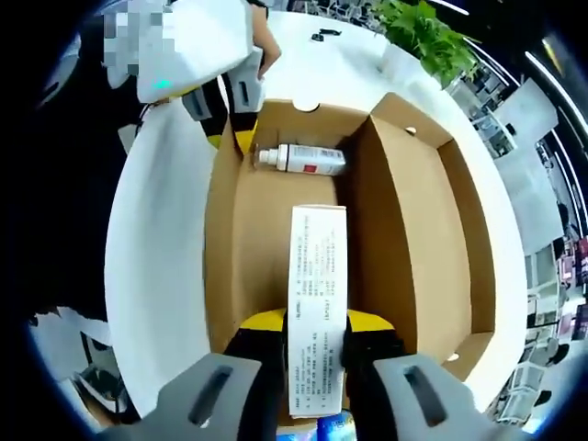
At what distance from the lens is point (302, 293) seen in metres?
0.09

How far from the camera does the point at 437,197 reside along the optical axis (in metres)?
0.20

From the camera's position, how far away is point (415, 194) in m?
0.18

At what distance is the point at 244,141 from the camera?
0.19 metres

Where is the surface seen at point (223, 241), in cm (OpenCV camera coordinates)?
(-8.0, 1.5, 17.2)

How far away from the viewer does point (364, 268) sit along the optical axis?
219 mm

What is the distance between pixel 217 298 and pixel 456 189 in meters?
0.33

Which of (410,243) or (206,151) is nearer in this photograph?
(410,243)

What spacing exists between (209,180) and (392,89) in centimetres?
55.3

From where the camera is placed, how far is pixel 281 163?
234mm

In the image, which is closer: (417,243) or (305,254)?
(305,254)

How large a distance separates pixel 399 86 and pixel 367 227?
0.55 meters

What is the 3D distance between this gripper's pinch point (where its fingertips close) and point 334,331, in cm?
4.2

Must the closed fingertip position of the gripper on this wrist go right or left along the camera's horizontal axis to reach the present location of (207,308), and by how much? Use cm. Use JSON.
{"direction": "left", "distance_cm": 7.8}

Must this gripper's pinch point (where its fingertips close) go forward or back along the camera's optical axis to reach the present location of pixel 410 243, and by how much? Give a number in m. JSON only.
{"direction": "forward", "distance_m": 0.031}

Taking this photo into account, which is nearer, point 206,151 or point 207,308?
point 207,308

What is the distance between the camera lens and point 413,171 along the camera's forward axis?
197 millimetres

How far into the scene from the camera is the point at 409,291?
15.0 centimetres

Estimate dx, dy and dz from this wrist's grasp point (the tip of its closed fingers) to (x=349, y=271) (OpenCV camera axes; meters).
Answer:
(0.040, 0.002, 0.102)

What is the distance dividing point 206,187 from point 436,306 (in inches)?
11.86

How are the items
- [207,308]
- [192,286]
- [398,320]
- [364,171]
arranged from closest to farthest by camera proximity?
[207,308] → [398,320] → [192,286] → [364,171]

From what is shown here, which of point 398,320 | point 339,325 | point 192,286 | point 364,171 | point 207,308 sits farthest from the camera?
point 364,171

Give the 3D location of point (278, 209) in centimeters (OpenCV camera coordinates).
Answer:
(-3.5, -1.8, 23.4)

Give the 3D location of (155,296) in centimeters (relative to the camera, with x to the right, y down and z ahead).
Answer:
(-18.1, 8.5, 16.6)

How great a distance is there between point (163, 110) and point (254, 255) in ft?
1.13

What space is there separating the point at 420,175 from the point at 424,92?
638 mm

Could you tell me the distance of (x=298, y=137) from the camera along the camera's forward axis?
0.745 ft
